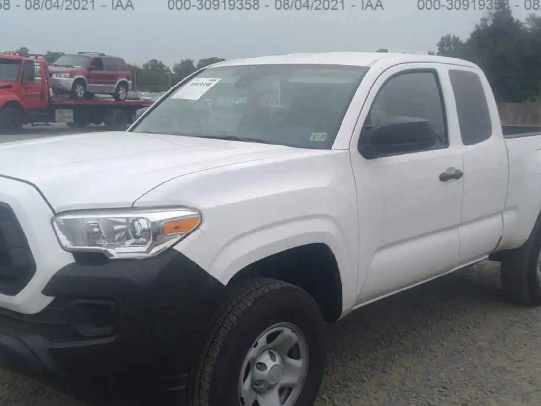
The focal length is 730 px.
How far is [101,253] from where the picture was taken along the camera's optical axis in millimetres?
2976

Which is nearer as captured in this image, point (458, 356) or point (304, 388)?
point (304, 388)

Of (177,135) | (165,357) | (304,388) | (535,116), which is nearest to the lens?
(165,357)

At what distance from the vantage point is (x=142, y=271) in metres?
2.93

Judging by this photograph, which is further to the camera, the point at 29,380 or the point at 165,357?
the point at 29,380

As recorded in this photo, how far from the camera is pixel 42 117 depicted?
24.0 m

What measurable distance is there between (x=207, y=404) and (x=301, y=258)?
37.2 inches

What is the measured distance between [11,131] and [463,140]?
2067 centimetres

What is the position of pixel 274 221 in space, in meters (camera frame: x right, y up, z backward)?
(0.02, -0.09, -3.43)

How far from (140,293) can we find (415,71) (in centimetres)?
269

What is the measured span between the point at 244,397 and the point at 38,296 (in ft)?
3.50

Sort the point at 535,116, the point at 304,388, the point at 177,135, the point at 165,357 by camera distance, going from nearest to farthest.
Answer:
the point at 165,357 → the point at 304,388 → the point at 177,135 → the point at 535,116

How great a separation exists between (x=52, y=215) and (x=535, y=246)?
4117mm

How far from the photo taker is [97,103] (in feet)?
84.2

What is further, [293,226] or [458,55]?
[458,55]

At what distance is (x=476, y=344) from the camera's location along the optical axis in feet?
17.0

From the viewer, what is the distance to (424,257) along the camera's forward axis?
4530 mm

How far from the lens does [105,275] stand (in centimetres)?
291

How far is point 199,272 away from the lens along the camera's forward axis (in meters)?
3.06

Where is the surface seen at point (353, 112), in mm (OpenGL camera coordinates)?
(464, 505, -4115)

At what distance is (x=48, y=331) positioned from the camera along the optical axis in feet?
9.78

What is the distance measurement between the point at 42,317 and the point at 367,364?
7.96ft

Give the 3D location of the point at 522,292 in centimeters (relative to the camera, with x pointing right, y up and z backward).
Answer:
(207, -73, -589)
